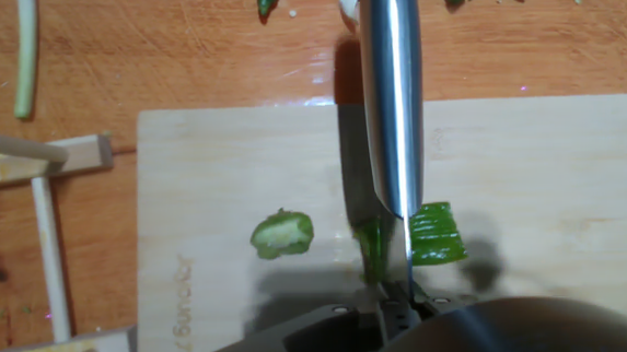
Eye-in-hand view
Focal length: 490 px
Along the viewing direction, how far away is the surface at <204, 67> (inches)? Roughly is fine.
12
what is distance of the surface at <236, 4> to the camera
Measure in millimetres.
313
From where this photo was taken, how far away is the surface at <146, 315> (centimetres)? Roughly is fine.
28
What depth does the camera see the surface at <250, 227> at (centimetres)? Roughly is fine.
29
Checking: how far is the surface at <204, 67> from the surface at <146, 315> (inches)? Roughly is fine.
6
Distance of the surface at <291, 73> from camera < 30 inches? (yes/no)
Yes
